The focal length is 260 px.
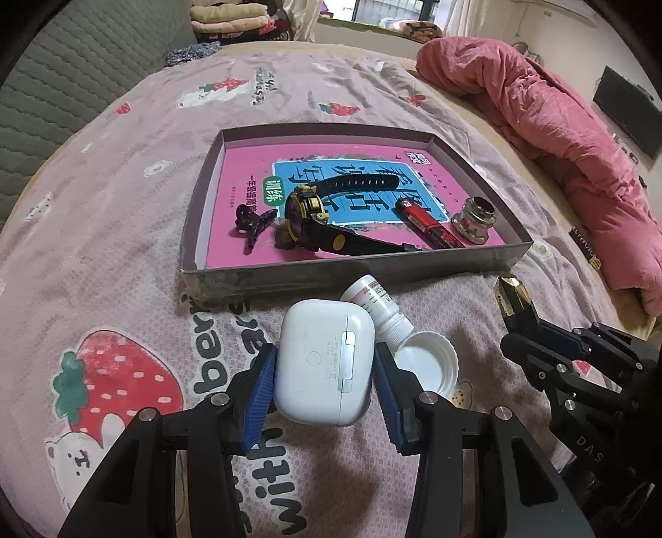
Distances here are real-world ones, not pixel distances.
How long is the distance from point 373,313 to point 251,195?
156 mm

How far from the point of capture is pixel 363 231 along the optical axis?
0.207m

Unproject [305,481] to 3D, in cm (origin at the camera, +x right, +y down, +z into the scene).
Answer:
(-1.3, 11.2, 11.3)

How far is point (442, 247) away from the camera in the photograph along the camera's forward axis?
0.650ft

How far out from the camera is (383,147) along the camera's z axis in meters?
0.310

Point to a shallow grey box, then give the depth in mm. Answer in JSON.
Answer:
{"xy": [331, 282], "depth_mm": 166}

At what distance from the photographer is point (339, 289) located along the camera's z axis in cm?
17.5

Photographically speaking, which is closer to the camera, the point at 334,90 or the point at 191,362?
the point at 191,362

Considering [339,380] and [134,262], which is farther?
[134,262]

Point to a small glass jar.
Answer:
(474, 219)

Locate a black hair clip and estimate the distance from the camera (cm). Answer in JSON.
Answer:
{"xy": [253, 226], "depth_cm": 17.9}

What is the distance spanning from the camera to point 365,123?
1.124 ft

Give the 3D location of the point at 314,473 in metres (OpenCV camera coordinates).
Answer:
(-0.007, 0.109, 0.117)

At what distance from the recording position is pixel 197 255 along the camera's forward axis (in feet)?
0.536

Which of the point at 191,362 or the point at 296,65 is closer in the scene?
the point at 191,362

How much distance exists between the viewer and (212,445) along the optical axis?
2.19 inches

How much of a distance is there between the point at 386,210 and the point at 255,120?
24.5 centimetres

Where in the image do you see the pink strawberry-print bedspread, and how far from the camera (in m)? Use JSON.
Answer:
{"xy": [124, 248], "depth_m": 0.170}

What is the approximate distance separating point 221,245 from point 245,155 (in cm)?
14.6

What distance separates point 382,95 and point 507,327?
1.813 feet

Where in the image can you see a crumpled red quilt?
(559, 137)

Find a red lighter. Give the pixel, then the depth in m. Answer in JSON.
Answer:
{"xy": [426, 228], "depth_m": 0.206}

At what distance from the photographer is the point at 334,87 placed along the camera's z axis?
426 mm
